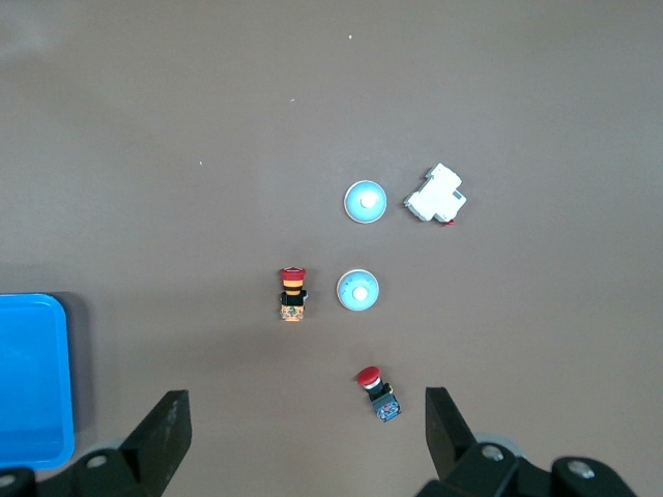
The surface at 163,27 appears at a camera distance of 585 millimeters.
Between the surface at 147,432 and the surface at 286,45, the nearer to the camera turns out to be the surface at 147,432.
The camera is separated from the surface at 424,29 by 598 millimeters.
The 3D distance between the surface at 376,62 and the surface at 44,298 comes to 595 millimeters.
Measured from the camera, the surface at 376,62 is 599 millimeters away.
Measured from the camera, the surface at 44,298 is 569 millimeters away.
The z-distance from the camera to the surface at 288,209 is 611 millimeters.
